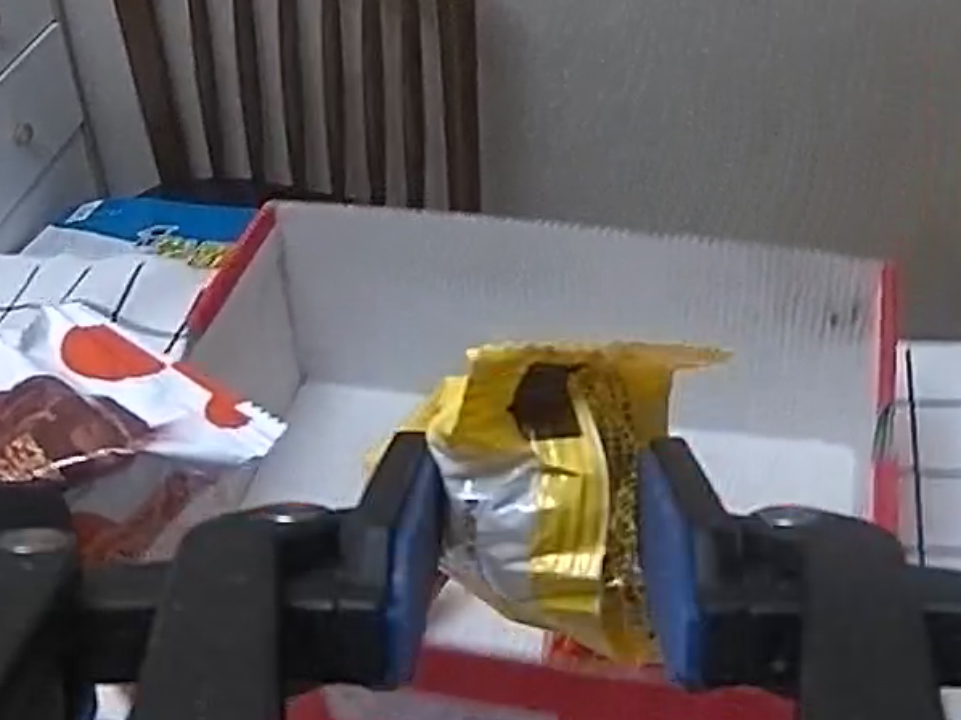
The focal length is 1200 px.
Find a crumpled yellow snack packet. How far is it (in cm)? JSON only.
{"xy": [553, 473], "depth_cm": 14.4}
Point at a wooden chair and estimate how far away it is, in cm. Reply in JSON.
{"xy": [296, 39], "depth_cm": 126.5}
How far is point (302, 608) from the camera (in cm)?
9.4
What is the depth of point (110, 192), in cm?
142.6
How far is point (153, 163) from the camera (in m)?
1.397
